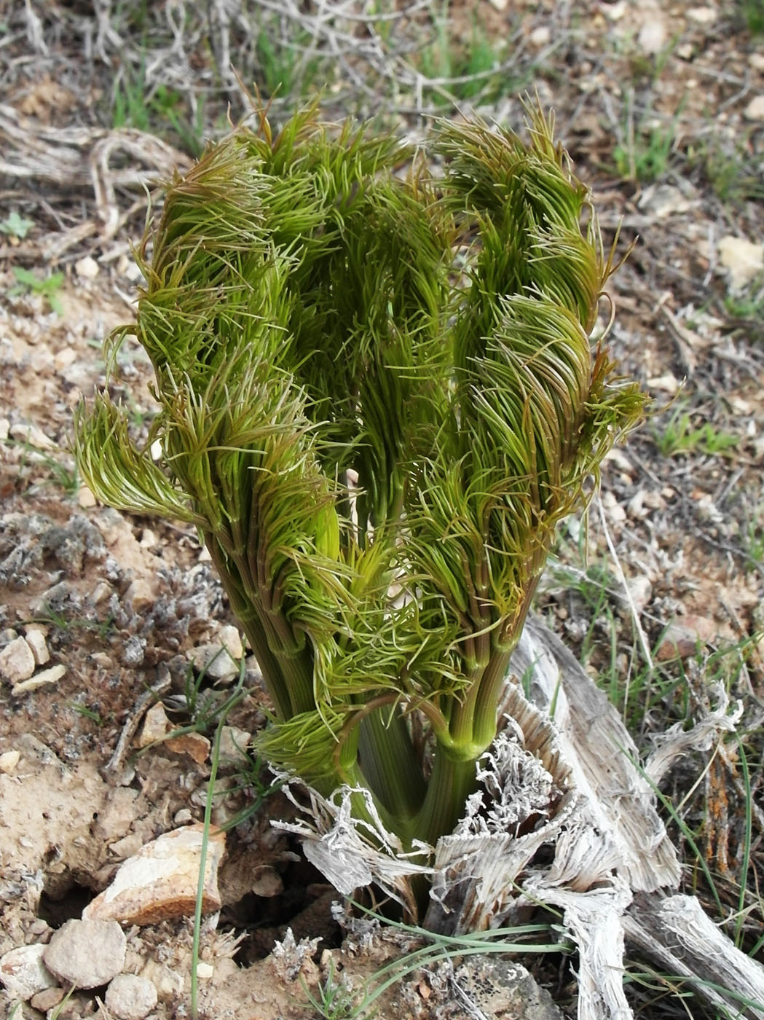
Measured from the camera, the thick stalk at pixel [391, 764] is 672 mm away.
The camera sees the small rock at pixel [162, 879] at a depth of 679 mm.
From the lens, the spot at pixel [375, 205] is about 627 mm away.
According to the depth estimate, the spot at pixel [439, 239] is 637 mm from the camera.
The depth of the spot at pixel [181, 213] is 573 mm.
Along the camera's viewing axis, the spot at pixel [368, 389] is 636 mm out.
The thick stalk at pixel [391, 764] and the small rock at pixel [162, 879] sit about 107 mm from each other.
